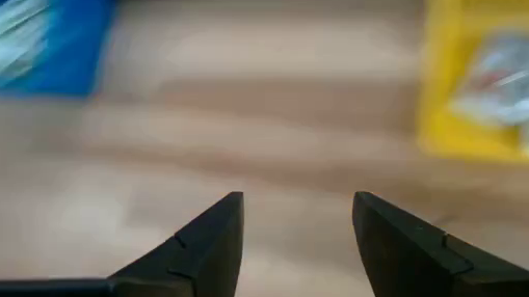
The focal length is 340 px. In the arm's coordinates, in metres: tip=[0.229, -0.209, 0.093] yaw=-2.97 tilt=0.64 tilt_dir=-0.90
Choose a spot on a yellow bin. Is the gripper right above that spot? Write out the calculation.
Yellow bin: pixel (514, 74)
Spot straight below the gripper: (344, 208)
Gap right in the image ≈ 0.097 m
Gap up in the image ≈ 0.074 m
Image right, in the arm's axes = (cos(yaw), sin(yaw)) = (cos(-2.97), sin(-2.97)) = (-0.985, -0.171)
Image up, in the arm's axes = (-sin(yaw), cos(yaw)) = (0.171, -0.985)
Move = gap right · image right + gap up · image up = 0.097 · (-0.985, -0.171) + 0.074 · (0.171, -0.985) = (-0.083, -0.089) m
New position = tip + move = (0.229, -0.209) + (-0.083, -0.089) = (0.146, -0.298) m
Distance to move = √((-0.083)² + (-0.089)²) = 0.122 m
Lined up (within 0.02 m)? 0.122 ≥ 0.02, so no
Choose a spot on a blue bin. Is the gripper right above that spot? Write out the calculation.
Blue bin: pixel (9, 31)
Spot straight below the gripper: (344, 208)
Gap right in the image ≈ -0.245 m
Gap up in the image ≈ 0.134 m
Image right, in the arm's axes = (cos(yaw), sin(yaw)) = (cos(-2.97), sin(-2.97)) = (-0.985, -0.171)
Image up, in the arm's axes = (-sin(yaw), cos(yaw)) = (0.171, -0.985)
Move = gap right · image right + gap up · image up = -0.245 · (-0.985, -0.171) + 0.134 · (0.171, -0.985) = (0.264, -0.090) m
New position = tip + move = (0.229, -0.209) + (0.264, -0.090) = (0.493, -0.299) m
Distance to move = √(0.264² + (-0.090)²) = 0.279 m
Lined up (within 0.02 m)? 0.279 ≥ 0.02, so no
